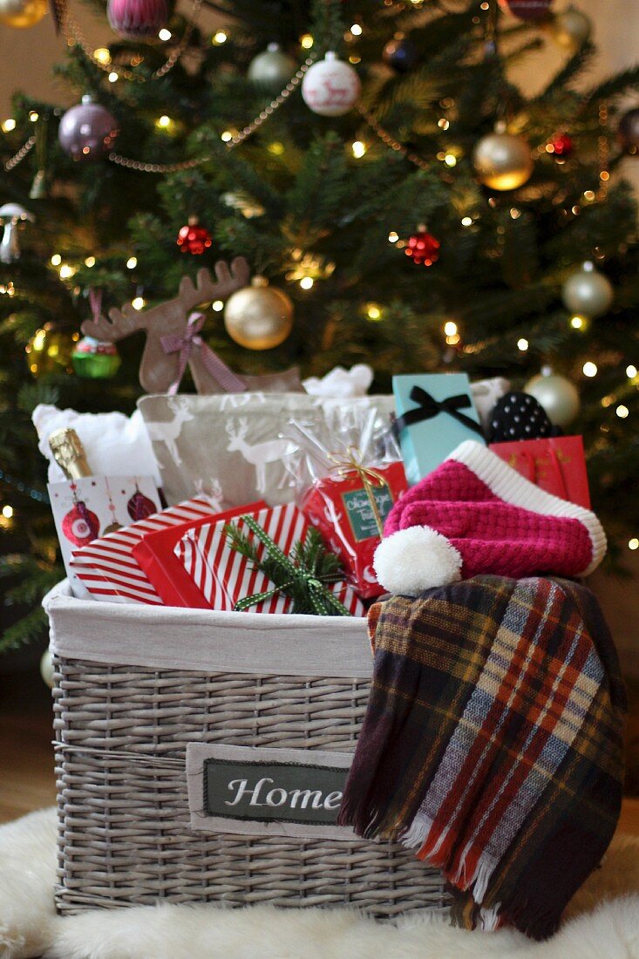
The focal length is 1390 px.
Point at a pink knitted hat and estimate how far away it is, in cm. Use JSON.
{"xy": [484, 527], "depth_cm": 126.0}
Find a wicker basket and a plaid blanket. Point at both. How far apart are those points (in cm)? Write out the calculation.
Wicker basket: pixel (183, 713), depth: about 121.8 cm
Plaid blanket: pixel (495, 742), depth: about 115.3 cm
Gap in the image plane: about 26.5 cm
Depth gap = 121.8 - 115.3 = 6.5 cm
Straight-line distance = sqrt(gap in the image plane^2 + depth gap^2) = sqrt(26.5^2 + 6.5^2) = 27.3 cm
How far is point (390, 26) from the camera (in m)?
1.859
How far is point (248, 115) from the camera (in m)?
1.762
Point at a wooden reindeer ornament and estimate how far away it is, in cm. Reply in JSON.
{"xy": [187, 338], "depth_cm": 152.3}
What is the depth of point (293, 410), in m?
1.461
